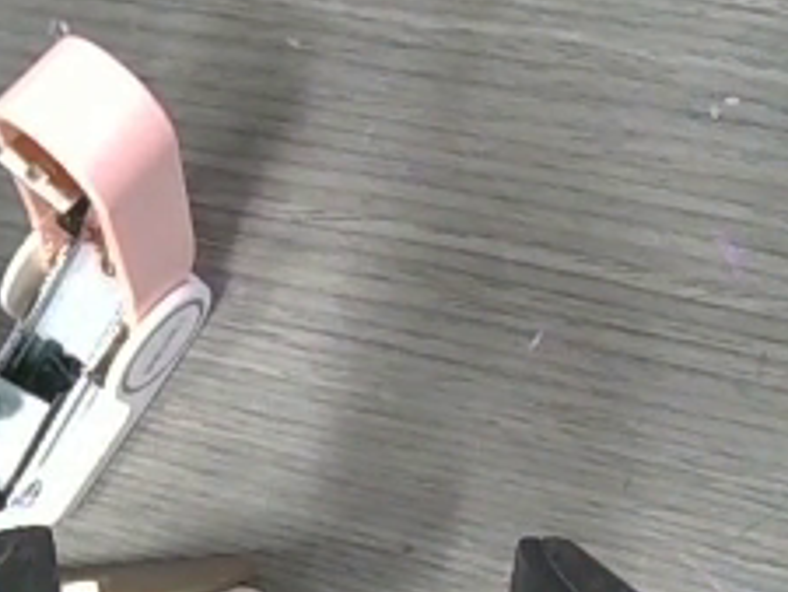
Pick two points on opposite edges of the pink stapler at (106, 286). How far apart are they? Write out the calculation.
True size ≈ 3.5 cm
Edges: (5, 280), (207, 293)
Apparent size = √((207 − 5)² + (293 − 280)²) = 202 px
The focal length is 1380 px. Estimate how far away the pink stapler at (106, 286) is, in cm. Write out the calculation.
Distance from the camera = focal length × true size ÷ apparent size = 1380 × 3.5 ÷ 202 = 23.9 cm
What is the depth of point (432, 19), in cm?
23.1
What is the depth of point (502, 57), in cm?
22.8
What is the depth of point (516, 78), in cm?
22.8
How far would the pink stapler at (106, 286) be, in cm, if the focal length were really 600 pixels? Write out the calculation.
Distance from the camera = focal length × true size ÷ apparent size = 600 × 3.5 ÷ 202 = 10.4 cm
